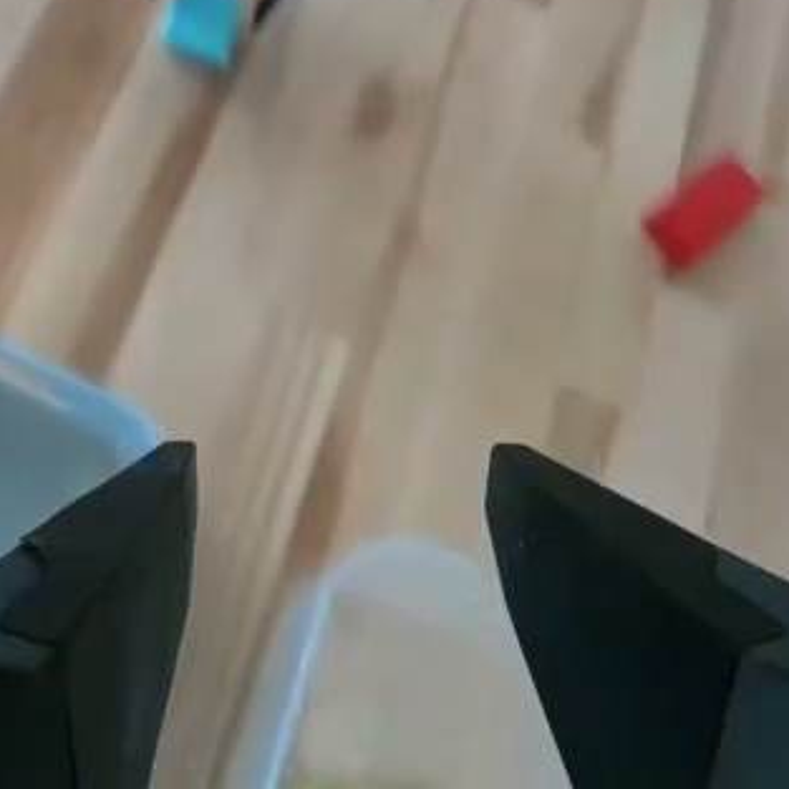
Question: Shifting the teal block at (202, 23) which way, right or left in the camera view, would widen the horizontal gap between it and the red block at (712, 205)?
Answer: Left

Question: If I crop a thin strip at a time from the left side, which of the red block at (712, 205) or the teal block at (202, 23) stays in the picture longer?
Answer: The red block

